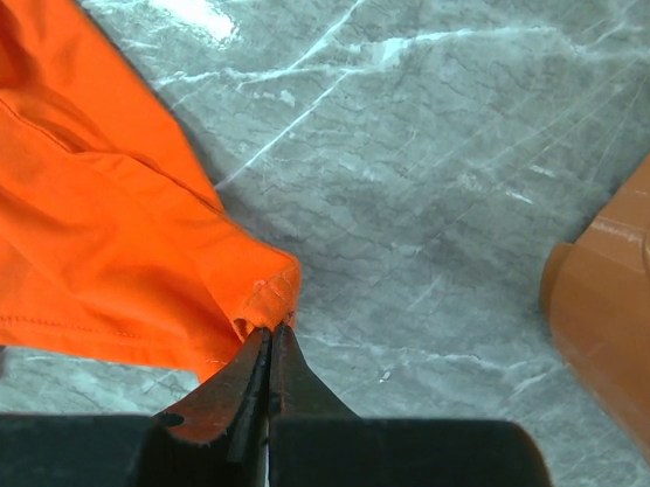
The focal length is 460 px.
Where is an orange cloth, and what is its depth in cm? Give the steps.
Pixel: (68, 227)
Edge pixels: (103, 37), (103, 359)
Size in the image = 359 − 37 = 322 px
True size ≈ 17.4 cm
Depth = focal length × true size ÷ size in the image = 460 × 17.4 ÷ 322 = 24.9 cm
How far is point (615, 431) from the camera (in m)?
0.305
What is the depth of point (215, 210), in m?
0.236
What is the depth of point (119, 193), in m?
0.243
